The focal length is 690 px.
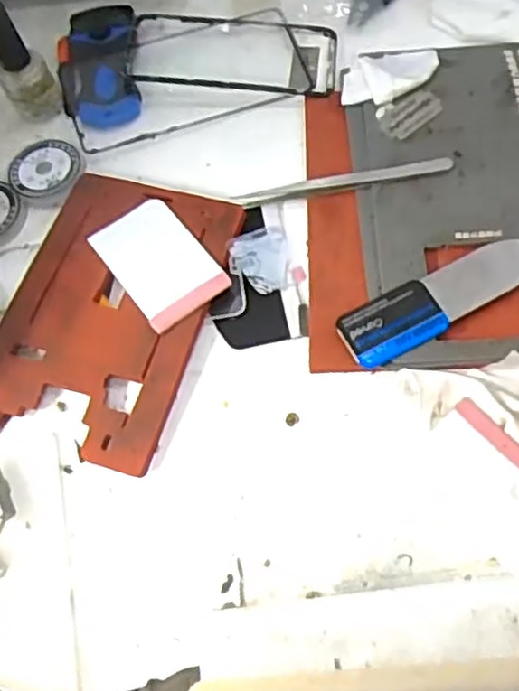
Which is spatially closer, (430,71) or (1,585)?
(1,585)

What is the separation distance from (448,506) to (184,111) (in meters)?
0.30

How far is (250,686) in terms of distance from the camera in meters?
0.18

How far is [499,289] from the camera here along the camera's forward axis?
1.206ft

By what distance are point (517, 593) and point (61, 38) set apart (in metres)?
0.46

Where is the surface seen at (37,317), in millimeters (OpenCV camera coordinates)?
(-124, -16, 395)

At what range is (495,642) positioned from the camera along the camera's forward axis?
0.24 metres

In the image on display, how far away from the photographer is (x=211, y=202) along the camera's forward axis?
1.367 feet

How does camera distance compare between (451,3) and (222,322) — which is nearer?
(222,322)

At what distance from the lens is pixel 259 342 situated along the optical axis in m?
0.39

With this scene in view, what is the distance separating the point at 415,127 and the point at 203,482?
0.25m

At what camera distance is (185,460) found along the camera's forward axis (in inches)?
14.52

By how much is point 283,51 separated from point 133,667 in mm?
389

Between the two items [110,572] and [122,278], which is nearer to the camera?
[110,572]

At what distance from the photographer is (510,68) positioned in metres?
0.44

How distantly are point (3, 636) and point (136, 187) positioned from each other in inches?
10.13

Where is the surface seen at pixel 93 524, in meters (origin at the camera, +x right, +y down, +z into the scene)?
(-0.084, 0.091, 0.358)

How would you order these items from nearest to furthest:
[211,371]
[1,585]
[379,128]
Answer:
[1,585], [211,371], [379,128]

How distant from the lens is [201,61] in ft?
1.56

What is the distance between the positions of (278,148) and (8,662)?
0.32 m

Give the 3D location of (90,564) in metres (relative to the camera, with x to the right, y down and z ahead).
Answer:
(-0.084, 0.109, 0.350)

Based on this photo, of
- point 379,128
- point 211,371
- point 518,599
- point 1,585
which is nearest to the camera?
point 518,599

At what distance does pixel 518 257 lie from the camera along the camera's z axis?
0.38 m
